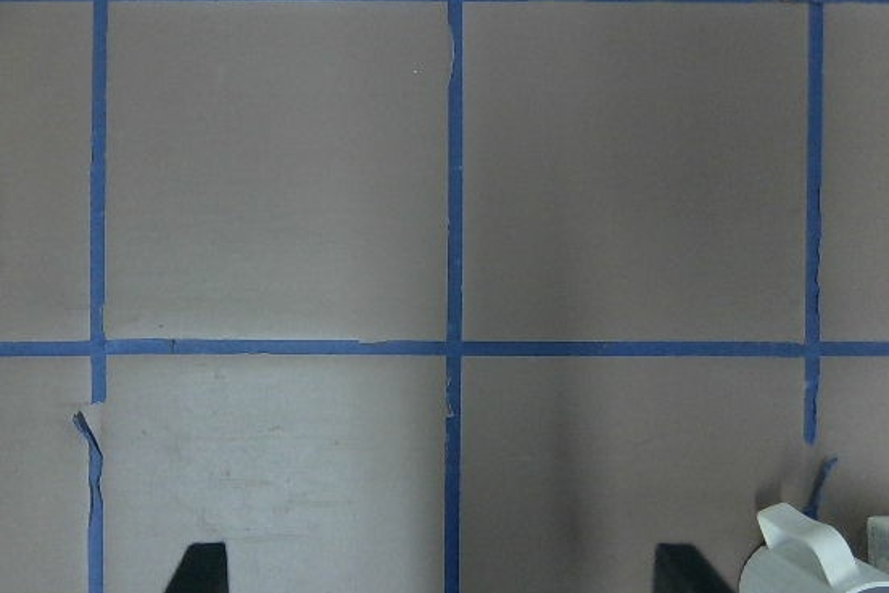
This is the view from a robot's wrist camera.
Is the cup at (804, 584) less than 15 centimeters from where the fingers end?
No
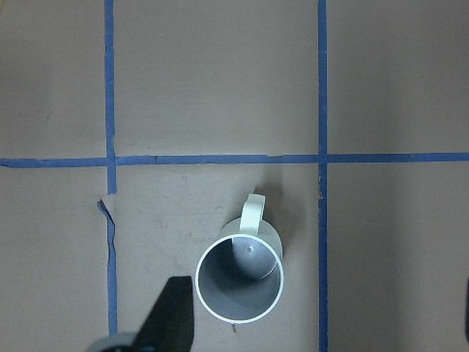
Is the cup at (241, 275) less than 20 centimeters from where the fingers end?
No
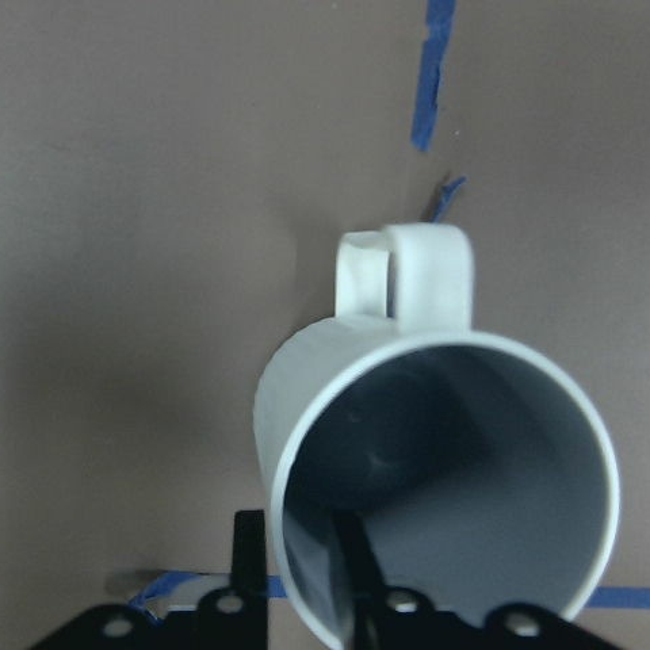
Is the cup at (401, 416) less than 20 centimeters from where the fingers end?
Yes
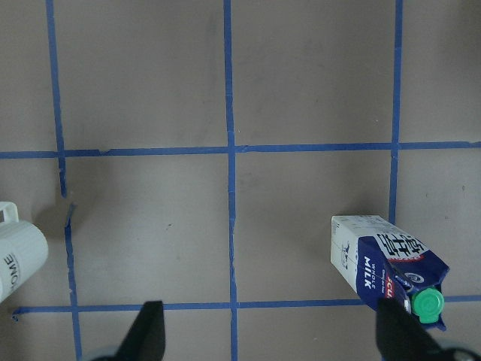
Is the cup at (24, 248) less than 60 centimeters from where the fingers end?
Yes
